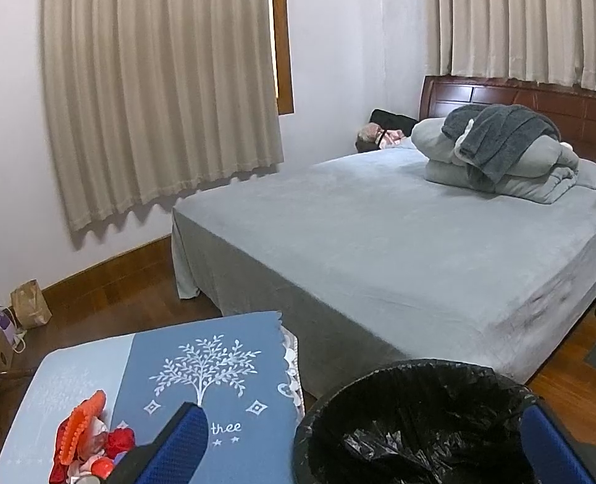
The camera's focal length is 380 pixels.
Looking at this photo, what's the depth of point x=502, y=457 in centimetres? 42 cm
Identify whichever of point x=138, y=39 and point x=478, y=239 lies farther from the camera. point x=138, y=39
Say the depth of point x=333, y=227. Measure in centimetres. 131 cm
